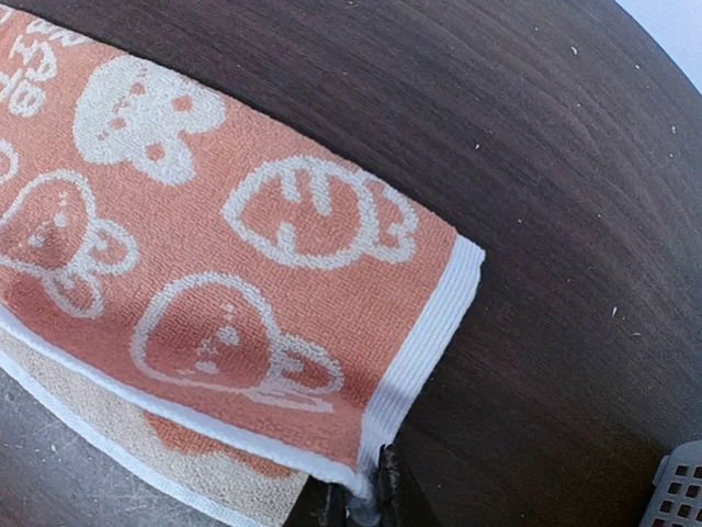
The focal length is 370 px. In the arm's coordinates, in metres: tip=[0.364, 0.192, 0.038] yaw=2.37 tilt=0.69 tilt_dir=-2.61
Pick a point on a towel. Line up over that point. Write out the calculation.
Towel: pixel (199, 260)
Going straight down, the gripper lands at: (362, 460)
Offset right in the picture ≈ -0.050 m
Offset up in the picture ≈ 0.060 m
Picture right, in the arm's axes = (cos(yaw), sin(yaw)) = (cos(2.37), sin(2.37)) = (-0.717, 0.697)
Picture up, in the arm's axes = (-sin(yaw), cos(yaw)) = (-0.697, -0.717)
Move = offset right * picture right + offset up * picture up = -0.050 * (-0.717, 0.697) + 0.060 * (-0.697, -0.717) = (-0.006, -0.078) m
Goal = tip + move = (0.364, 0.192) + (-0.006, -0.078) = (0.358, 0.114) m
Distance to move = sqrt((-0.006)^2 + (-0.078)^2) = 0.078 m
Lined up to begin with (within 0.02 m)? 0.078 >= 0.02, so no
